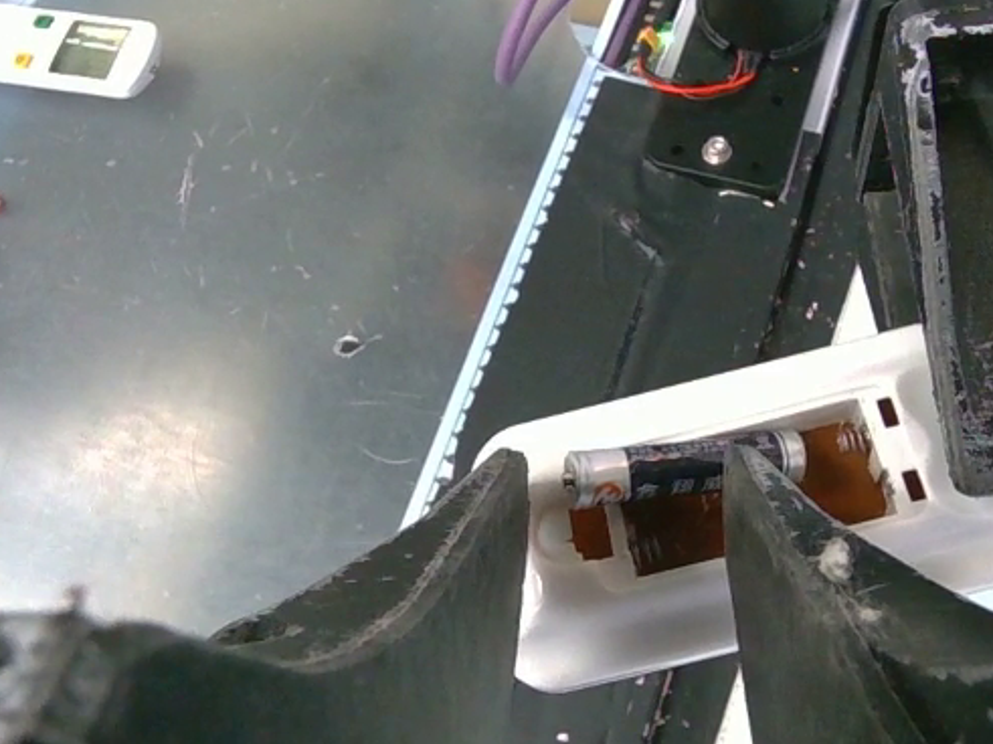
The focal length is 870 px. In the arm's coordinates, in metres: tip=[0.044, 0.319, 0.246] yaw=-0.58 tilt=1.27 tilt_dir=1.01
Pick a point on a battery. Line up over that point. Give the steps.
Battery: pixel (617, 476)
Where the gripper would land: (624, 463)
Gap right in the picture ~ -0.001 m
Gap up in the picture ~ -0.003 m
Picture right, in the arm's axes = (cos(yaw), sin(yaw)) = (cos(-0.58), sin(-0.58)) = (0.836, -0.548)
Picture up, in the arm's axes = (-sin(yaw), cos(yaw)) = (0.548, 0.836)
Move = gap right * picture right + gap up * picture up = -0.001 * (0.836, -0.548) + (-0.003) * (0.548, 0.836) = (-0.002, -0.002) m
Target = tip + move = (0.044, 0.319) + (-0.002, -0.002) = (0.042, 0.317) m
Length of the move = sqrt((-0.002)**2 + (-0.002)**2) = 0.003 m
Already lined up (within 0.02 m)? 0.003 < 0.02, so yes
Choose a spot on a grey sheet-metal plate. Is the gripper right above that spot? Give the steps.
Grey sheet-metal plate: pixel (136, 445)
Where the gripper would land: (624, 463)
Gap right in the picture ~ -0.249 m
Gap up in the picture ~ 0.076 m
Picture right, in the arm's axes = (cos(yaw), sin(yaw)) = (cos(-0.58), sin(-0.58)) = (0.836, -0.548)
Picture up, in the arm's axes = (-sin(yaw), cos(yaw)) = (0.548, 0.836)
Move = gap right * picture right + gap up * picture up = -0.249 * (0.836, -0.548) + 0.076 * (0.548, 0.836) = (-0.167, 0.200) m
Target = tip + move = (0.044, 0.319) + (-0.167, 0.200) = (-0.123, 0.519) m
Length of the move = sqrt((-0.167)**2 + 0.200**2) = 0.261 m
Lined up (within 0.02 m)? 0.261 >= 0.02, so no
